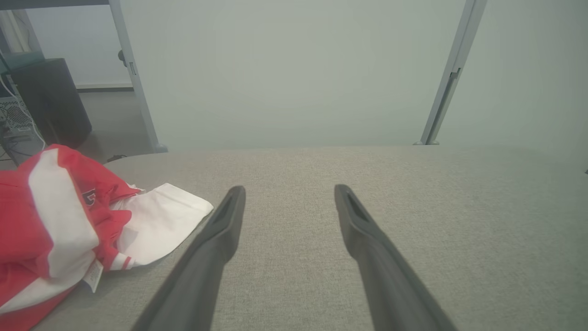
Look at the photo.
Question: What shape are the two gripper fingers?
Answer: They are long and narrow with rounded tips.

Question: Who's farther from the camera here, the dark cabinet at (51, 100) or the point at (513, 184)?
Answer: dark cabinet at (51, 100)

Question: distance camera the garment at (69, 225)
[cm] Round it.
Answer: 17

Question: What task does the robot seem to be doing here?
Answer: Handling a piece of clothing

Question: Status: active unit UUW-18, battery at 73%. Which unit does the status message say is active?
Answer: The active unit is UUW-18.

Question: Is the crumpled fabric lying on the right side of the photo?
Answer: No, the crumpled fabric is on the left side.

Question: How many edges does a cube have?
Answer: Twelve edges

